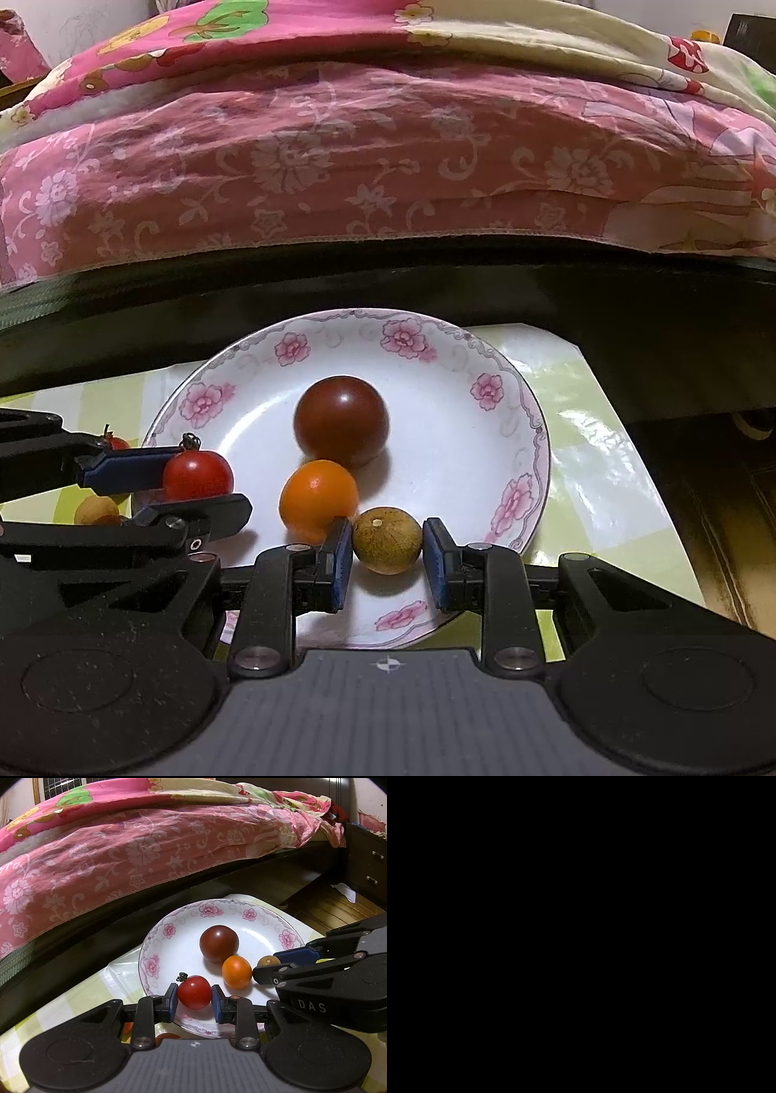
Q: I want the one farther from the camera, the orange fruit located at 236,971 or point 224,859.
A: point 224,859
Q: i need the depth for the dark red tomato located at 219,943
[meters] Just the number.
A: 0.182
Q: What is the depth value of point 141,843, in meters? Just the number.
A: 0.186
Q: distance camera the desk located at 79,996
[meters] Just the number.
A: 0.178
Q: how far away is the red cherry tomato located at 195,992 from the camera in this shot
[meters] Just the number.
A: 0.141
